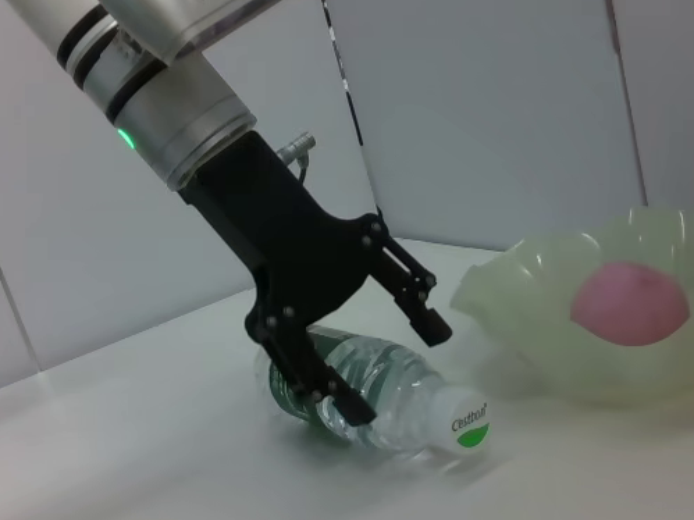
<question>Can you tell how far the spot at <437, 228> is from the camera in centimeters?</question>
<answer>87.0 cm</answer>
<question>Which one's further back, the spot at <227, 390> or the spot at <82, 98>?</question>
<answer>The spot at <82, 98></answer>
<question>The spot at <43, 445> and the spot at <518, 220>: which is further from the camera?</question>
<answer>The spot at <518, 220></answer>
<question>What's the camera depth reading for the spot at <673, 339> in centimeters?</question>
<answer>42.6 cm</answer>
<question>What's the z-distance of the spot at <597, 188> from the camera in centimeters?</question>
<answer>64.6 cm</answer>
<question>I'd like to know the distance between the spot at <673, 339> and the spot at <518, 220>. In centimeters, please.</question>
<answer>32.7 cm</answer>
